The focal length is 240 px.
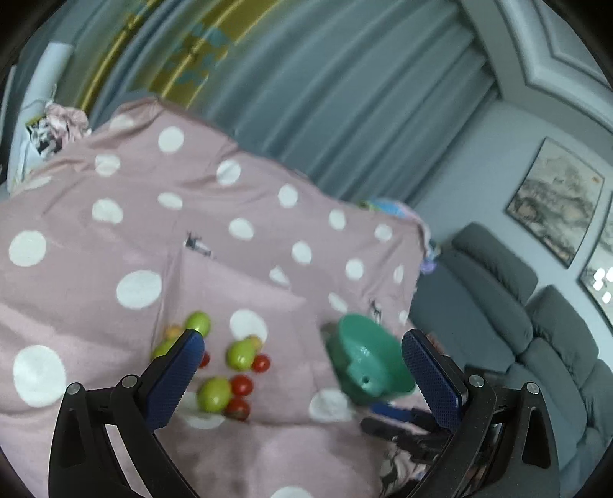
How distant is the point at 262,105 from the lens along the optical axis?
85.3 centimetres

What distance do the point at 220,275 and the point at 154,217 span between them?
0.646 ft

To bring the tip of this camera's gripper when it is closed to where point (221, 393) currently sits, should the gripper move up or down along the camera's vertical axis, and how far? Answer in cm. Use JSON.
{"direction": "down", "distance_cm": 10.8}

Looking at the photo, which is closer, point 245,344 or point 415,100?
point 245,344

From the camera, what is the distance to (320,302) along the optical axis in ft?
1.944

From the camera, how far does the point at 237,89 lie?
2.494ft

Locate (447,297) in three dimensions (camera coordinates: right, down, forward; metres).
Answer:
(0.635, 0.163, 0.905)

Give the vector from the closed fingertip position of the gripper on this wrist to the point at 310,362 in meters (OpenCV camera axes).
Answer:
(0.011, 0.131, 0.231)

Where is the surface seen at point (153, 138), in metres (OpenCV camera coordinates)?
(-0.383, -0.310, 0.449)

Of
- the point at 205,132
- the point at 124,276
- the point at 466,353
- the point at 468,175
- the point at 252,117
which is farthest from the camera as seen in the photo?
the point at 468,175

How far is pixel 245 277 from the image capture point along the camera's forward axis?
427mm

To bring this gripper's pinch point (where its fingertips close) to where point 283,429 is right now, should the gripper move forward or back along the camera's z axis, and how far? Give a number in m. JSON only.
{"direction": "forward", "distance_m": 0.087}

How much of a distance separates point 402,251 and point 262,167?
0.579 m

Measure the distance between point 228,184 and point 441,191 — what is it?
1483mm

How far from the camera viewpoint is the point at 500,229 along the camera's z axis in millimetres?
1062

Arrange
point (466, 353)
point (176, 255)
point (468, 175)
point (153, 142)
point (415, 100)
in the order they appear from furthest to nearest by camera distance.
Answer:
point (468, 175)
point (415, 100)
point (466, 353)
point (153, 142)
point (176, 255)

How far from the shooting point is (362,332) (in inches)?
19.60

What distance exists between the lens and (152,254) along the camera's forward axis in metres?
0.321

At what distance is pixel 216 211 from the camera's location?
583 millimetres

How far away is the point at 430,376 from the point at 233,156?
0.653m

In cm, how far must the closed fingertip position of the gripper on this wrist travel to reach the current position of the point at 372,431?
15.8

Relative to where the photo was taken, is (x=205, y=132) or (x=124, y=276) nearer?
(x=124, y=276)

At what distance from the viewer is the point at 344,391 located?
0.346 meters

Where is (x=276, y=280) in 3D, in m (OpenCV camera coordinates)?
(-0.061, 0.041, 0.507)

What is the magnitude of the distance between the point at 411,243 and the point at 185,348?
909 millimetres

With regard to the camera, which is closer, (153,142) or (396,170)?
(153,142)

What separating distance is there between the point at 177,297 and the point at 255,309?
0.149m
